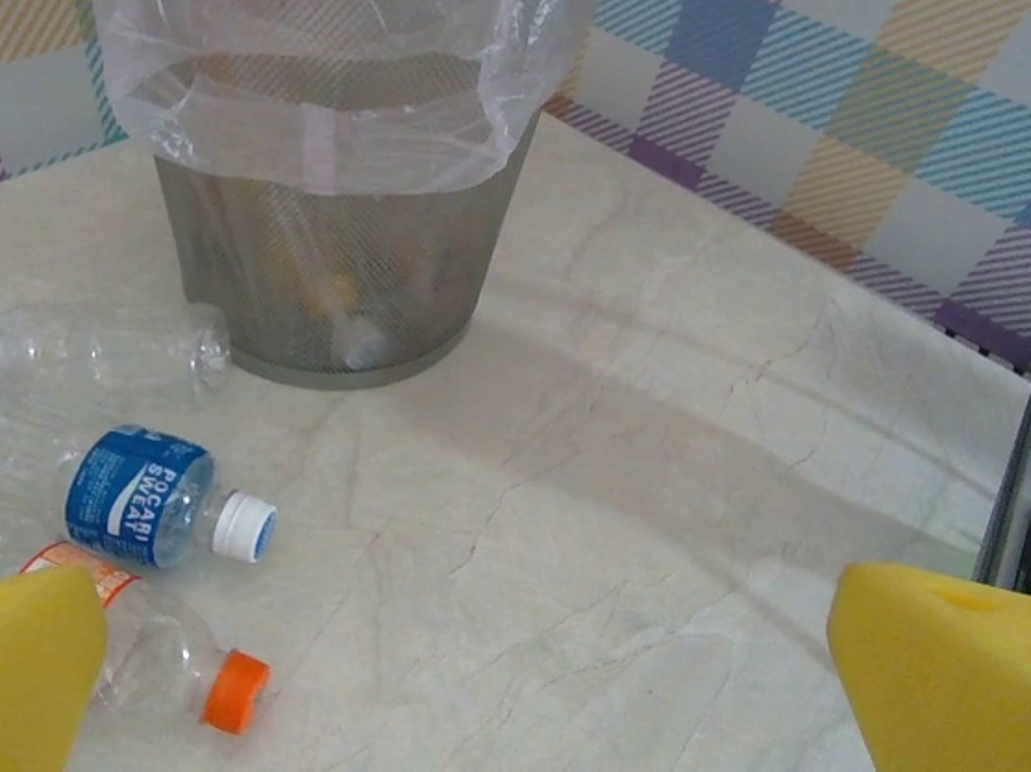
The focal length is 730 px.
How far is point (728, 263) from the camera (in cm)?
64.0
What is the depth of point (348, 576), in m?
0.388
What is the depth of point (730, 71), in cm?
71.2
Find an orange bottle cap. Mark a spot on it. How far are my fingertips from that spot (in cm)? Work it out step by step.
Where the fingertips would meet: pixel (465, 605), depth ~ 9.3 cm
Orange bottle cap: pixel (230, 708), depth ~ 30.2 cm
Ahead = object depth - fingertip depth = 30.2 - 9.3 = 20.9 cm
Right of the fingertips ~ -9.7 cm
Down from the fingertips ~ 12.3 cm
Straight-line distance = sqrt(ahead**2 + right**2 + down**2) = sqrt(20.9**2 + (-9.7)**2 + 12.3**2) = 26.1 cm
